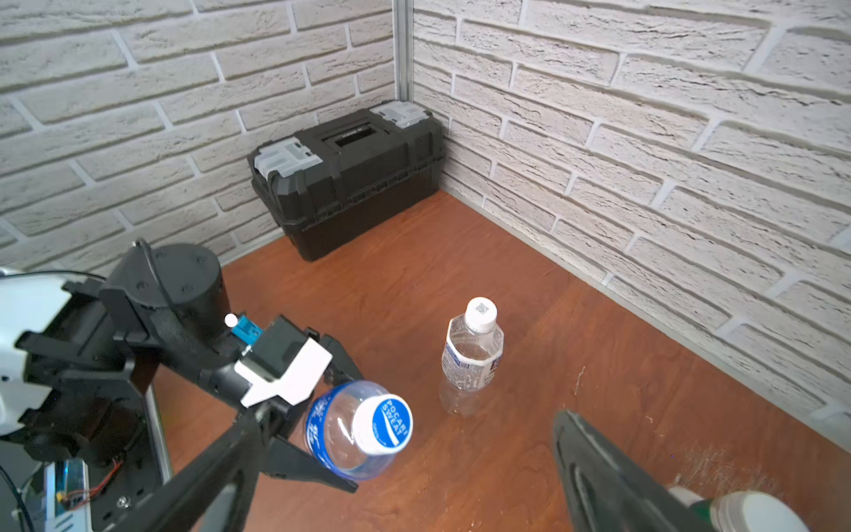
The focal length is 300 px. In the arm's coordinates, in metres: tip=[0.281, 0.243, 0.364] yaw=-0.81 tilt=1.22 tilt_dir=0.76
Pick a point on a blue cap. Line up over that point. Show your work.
Blue cap: pixel (386, 424)
Going straight down, the gripper lands at: (411, 530)
Error right in the picture ≈ -0.015 m
Error up in the picture ≈ 0.024 m
Picture right, in the arm's axes = (cos(yaw), sin(yaw)) = (cos(-0.81), sin(-0.81)) = (0.689, -0.724)
Picture up, in the arm's axes = (-sin(yaw), cos(yaw)) = (0.724, 0.689)
Move = error right * picture right + error up * picture up = -0.015 * (0.689, -0.724) + 0.024 * (0.724, 0.689) = (0.007, 0.027) m
Goal = tip + move = (0.281, 0.243) + (0.007, 0.027) = (0.288, 0.270) m
Distance to move = sqrt(0.007^2 + 0.027^2) = 0.028 m
Lined up already (within 0.02 m)? 0.028 >= 0.02, so no
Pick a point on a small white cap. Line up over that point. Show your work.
Small white cap: pixel (480, 313)
Going straight down, the gripper lands at: (411, 530)
Error right in the picture ≈ 0.066 m
Error up in the picture ≈ 0.140 m
Picture right, in the arm's axes = (cos(yaw), sin(yaw)) = (cos(-0.81), sin(-0.81)) = (0.689, -0.724)
Picture up, in the arm's axes = (-sin(yaw), cos(yaw)) = (0.724, 0.689)
Move = error right * picture right + error up * picture up = 0.066 * (0.689, -0.724) + 0.140 * (0.724, 0.689) = (0.147, 0.049) m
Goal = tip + move = (0.281, 0.243) + (0.147, 0.049) = (0.428, 0.292) m
Distance to move = sqrt(0.147^2 + 0.049^2) = 0.155 m
Lined up already (within 0.02 m)? 0.155 >= 0.02, so no
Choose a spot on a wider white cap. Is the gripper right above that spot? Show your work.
Wider white cap: pixel (755, 509)
Going straight down, the gripper lands at: (411, 530)
Error right in the picture ≈ 0.247 m
Error up in the picture ≈ 0.001 m
Picture right, in the arm's axes = (cos(yaw), sin(yaw)) = (cos(-0.81), sin(-0.81)) = (0.689, -0.724)
Picture up, in the arm's axes = (-sin(yaw), cos(yaw)) = (0.724, 0.689)
Move = error right * picture right + error up * picture up = 0.247 * (0.689, -0.724) + 0.001 * (0.724, 0.689) = (0.171, -0.178) m
Goal = tip + move = (0.281, 0.243) + (0.171, -0.178) = (0.452, 0.065) m
Distance to move = sqrt(0.171^2 + (-0.178)^2) = 0.247 m
Lined up (within 0.02 m)? 0.247 >= 0.02, so no
